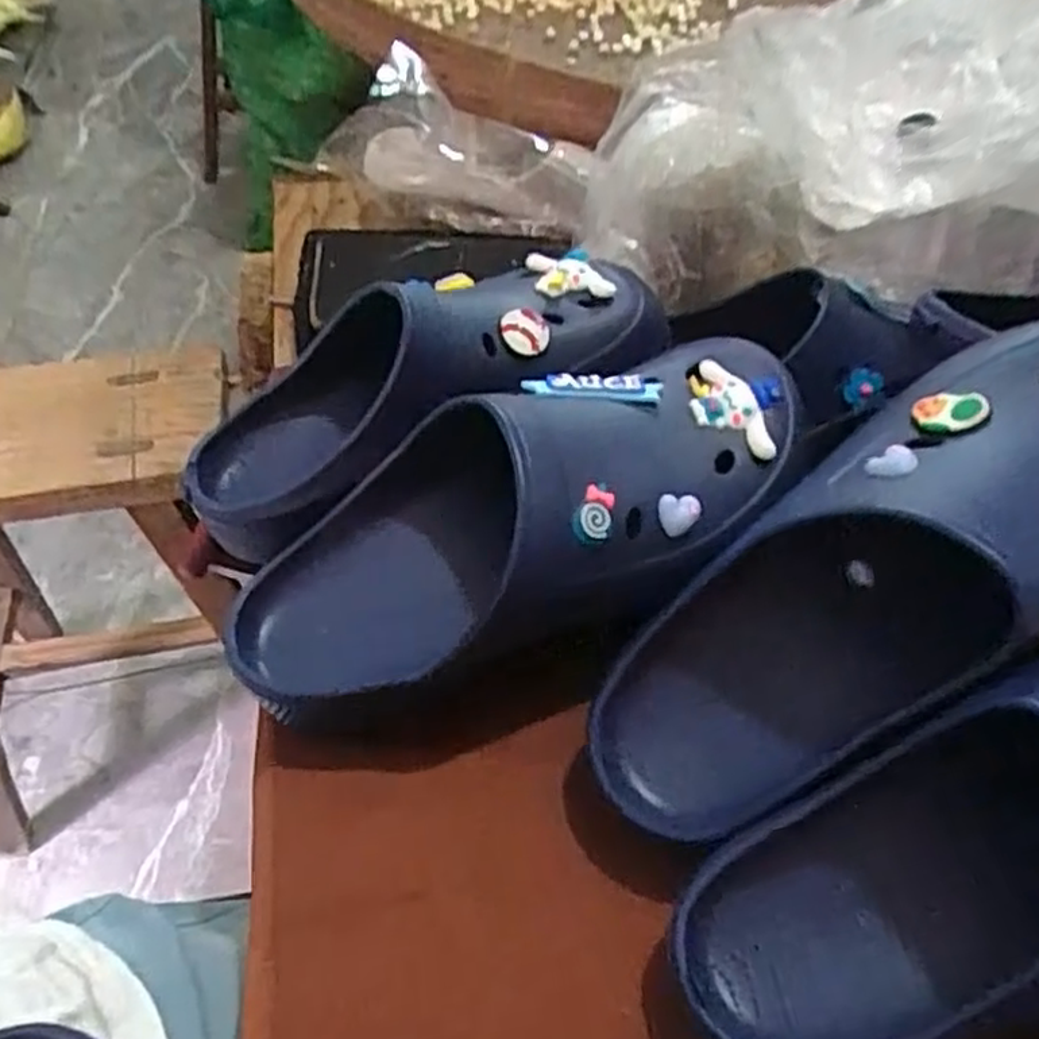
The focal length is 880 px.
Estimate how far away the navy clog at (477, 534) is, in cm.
40.1
